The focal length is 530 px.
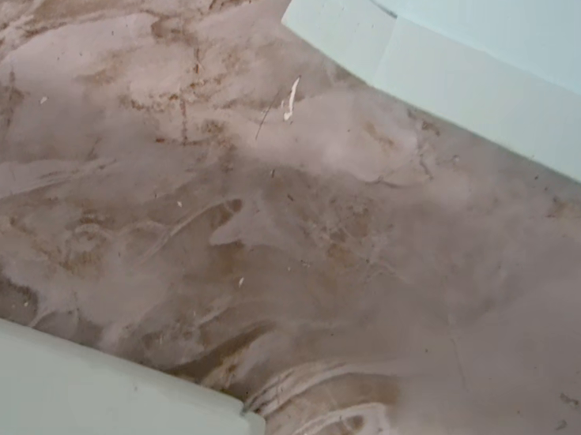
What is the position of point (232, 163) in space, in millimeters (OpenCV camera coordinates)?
(-27, -22, 228)

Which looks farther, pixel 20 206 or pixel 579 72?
pixel 579 72

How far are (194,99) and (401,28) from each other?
3.78 inches

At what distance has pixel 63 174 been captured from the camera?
0.222 m

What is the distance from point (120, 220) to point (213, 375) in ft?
0.234

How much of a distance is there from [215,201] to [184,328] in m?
0.051

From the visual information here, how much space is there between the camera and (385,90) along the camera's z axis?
22.7cm

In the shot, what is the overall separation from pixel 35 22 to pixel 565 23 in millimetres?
236

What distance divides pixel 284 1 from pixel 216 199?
0.090m

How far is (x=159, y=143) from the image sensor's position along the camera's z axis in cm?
22.6

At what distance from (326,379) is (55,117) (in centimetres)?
15.5

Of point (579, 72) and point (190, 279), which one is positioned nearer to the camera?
point (190, 279)

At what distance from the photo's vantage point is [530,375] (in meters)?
0.225

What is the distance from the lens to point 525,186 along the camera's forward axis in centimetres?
23.5

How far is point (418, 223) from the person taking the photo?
23.0 cm

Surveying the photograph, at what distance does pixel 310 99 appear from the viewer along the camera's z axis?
23.3 cm

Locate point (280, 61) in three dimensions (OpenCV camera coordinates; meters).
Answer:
(-0.006, -0.065, 0.235)

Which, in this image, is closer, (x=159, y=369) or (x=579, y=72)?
(x=159, y=369)

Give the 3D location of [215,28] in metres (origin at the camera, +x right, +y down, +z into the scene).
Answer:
(-0.035, -0.080, 0.235)

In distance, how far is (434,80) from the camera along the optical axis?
23.4cm

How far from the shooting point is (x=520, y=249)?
0.759 feet
